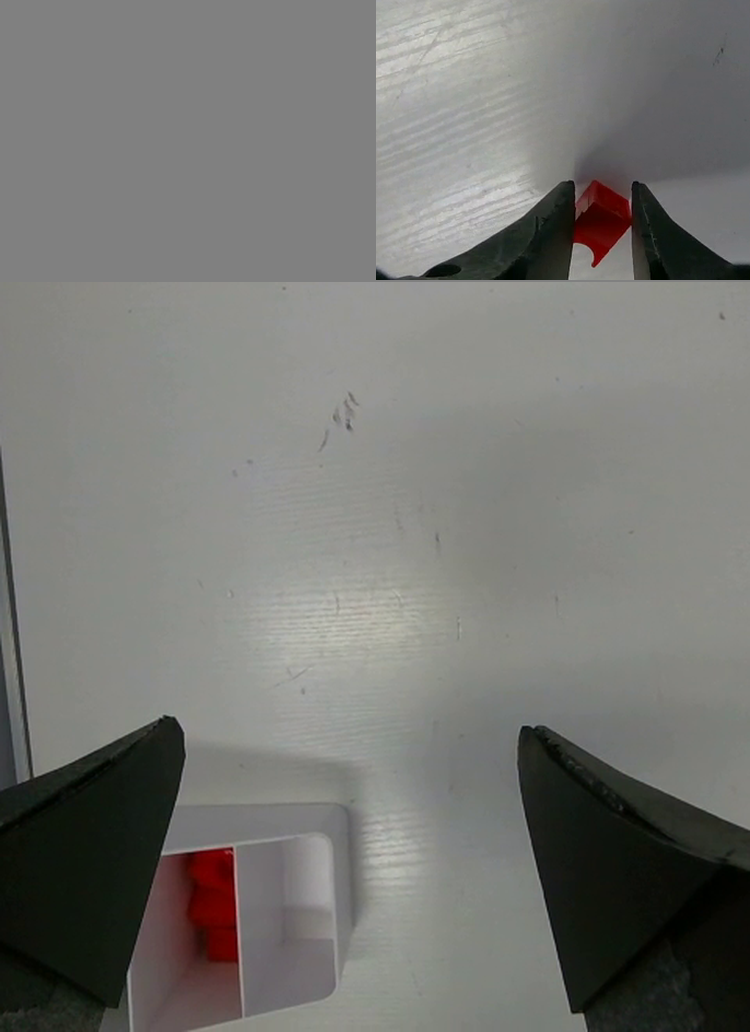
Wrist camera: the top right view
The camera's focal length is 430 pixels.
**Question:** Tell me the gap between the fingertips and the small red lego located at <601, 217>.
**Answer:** Distance is 0.010 m.

